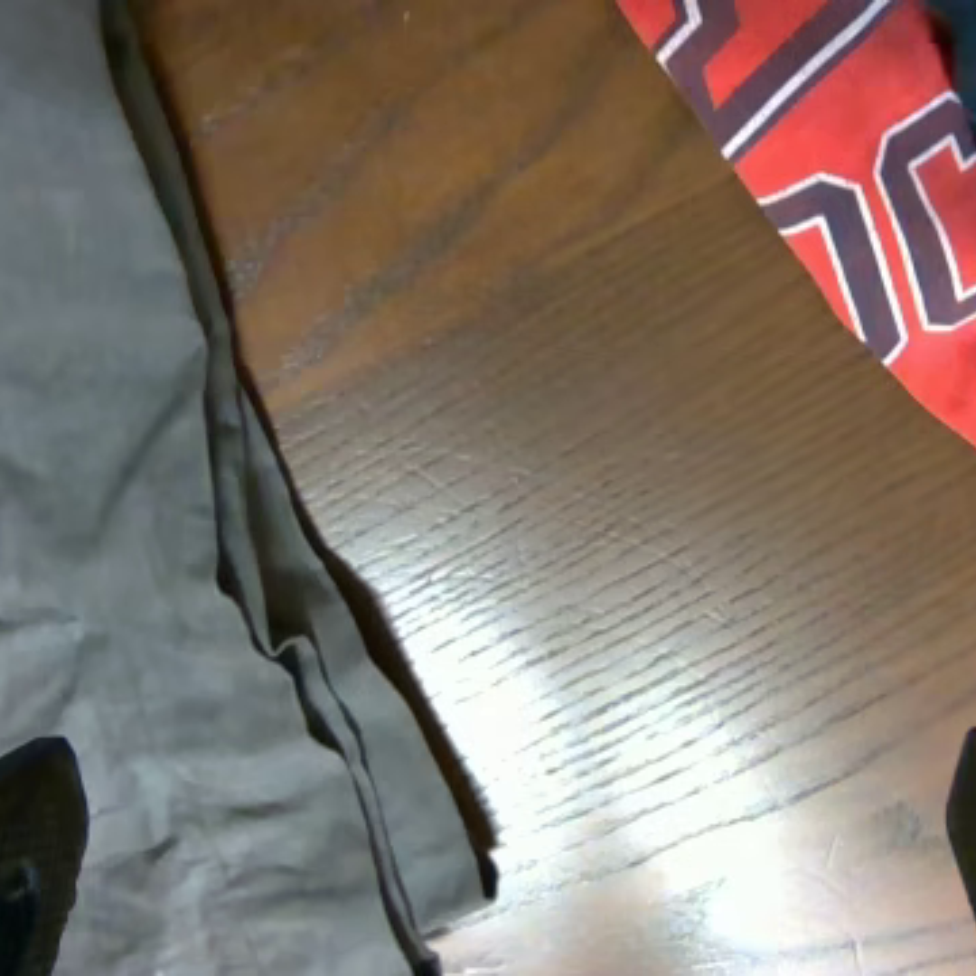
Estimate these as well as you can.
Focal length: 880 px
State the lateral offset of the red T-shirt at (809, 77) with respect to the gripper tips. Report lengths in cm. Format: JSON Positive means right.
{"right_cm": 6.0}
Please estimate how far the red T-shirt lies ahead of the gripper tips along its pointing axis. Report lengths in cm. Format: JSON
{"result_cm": 12.5}
